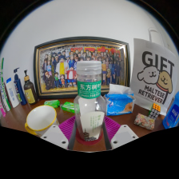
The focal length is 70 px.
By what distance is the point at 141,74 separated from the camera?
26.0 centimetres

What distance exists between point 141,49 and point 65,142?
0.40 metres

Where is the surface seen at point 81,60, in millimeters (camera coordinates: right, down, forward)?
(-43, -153, 348)

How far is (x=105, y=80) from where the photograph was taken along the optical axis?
39.6 cm

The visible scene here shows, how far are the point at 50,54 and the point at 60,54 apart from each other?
0.202ft

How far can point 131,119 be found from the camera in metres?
0.23

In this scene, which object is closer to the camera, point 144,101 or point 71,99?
point 144,101

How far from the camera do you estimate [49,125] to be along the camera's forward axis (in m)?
0.12

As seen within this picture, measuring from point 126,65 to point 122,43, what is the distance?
0.15 m

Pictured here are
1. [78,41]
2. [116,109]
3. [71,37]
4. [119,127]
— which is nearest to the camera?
[119,127]

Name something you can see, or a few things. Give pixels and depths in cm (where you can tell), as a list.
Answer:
- framed group photograph [72,65]: 34.8 cm
- clear plastic bottle [90,100]
- white bag [154,73]
- wooden table [20,124]
- blue packet [121,102]: 25.2 cm

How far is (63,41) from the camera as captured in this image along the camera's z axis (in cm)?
28.9

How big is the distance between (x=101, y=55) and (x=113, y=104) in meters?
0.27

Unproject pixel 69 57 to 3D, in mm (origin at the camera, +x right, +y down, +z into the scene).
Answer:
(-108, -172, 337)

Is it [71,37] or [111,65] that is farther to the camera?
[111,65]

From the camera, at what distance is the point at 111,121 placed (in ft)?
0.37

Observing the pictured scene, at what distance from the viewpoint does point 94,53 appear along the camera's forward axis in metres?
0.35

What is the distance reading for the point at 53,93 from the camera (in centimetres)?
36.4
